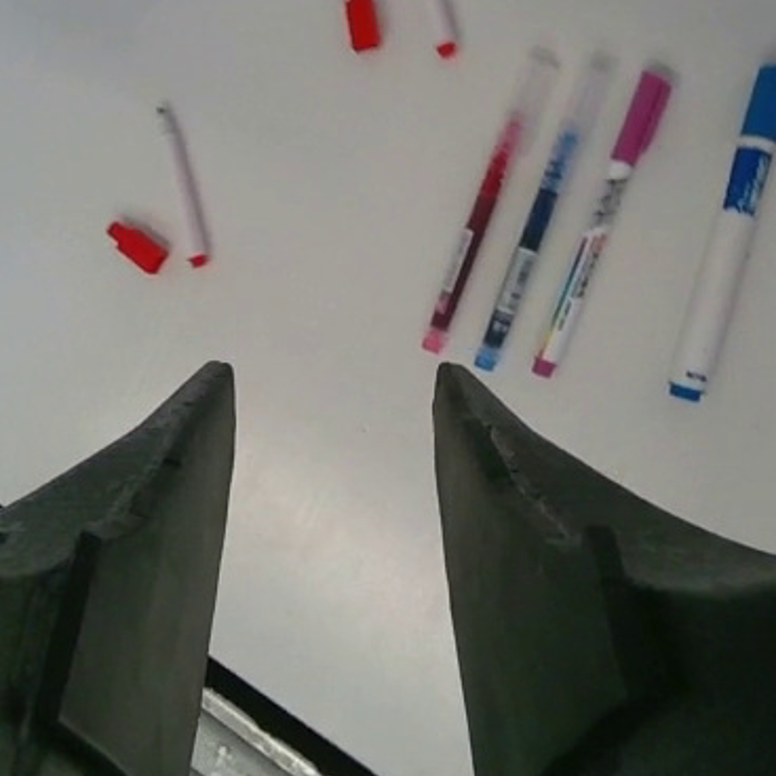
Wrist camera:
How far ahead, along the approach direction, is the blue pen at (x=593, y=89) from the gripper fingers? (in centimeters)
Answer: 21.6 centimeters
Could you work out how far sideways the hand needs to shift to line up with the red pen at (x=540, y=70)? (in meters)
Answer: 0.093 meters right
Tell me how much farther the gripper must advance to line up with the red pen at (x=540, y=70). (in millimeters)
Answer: 229 millimeters
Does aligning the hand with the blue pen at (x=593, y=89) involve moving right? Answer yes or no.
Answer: yes
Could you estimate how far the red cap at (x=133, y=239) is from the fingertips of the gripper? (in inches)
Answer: 11.7 inches
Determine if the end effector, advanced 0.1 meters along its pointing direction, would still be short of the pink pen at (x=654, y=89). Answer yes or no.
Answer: yes
